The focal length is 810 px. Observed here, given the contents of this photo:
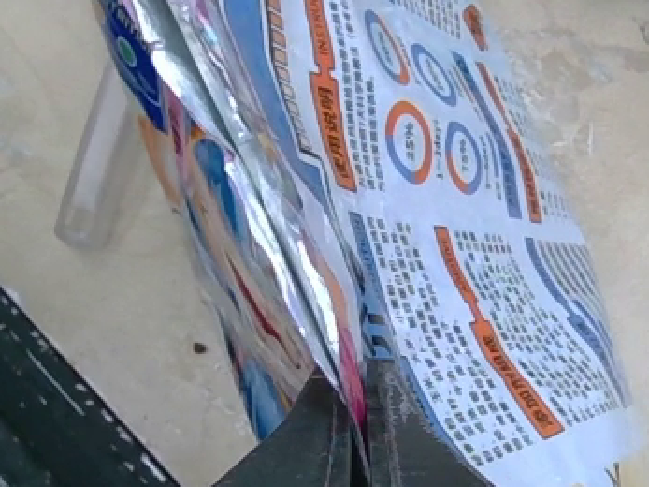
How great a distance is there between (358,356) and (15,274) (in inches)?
14.63

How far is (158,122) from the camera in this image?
136mm

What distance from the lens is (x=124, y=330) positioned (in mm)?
439

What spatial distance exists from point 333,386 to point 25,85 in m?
0.42

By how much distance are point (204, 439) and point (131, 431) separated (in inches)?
1.54

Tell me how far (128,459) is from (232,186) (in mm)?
329

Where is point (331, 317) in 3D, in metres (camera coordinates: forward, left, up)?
(0.121, -0.001, -0.011)

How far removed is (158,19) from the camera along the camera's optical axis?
12.8 cm

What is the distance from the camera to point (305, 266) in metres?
0.12

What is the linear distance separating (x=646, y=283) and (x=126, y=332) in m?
0.27

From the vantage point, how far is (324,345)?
0.12 m

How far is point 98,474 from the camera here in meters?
0.42

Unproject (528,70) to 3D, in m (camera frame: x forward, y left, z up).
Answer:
(0.443, -0.112, 0.094)

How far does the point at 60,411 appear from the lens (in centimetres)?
42.9

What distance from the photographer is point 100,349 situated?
0.44m

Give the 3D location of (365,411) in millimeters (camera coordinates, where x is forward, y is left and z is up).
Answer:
(118, -6, -25)

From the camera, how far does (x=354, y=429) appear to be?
0.11 m
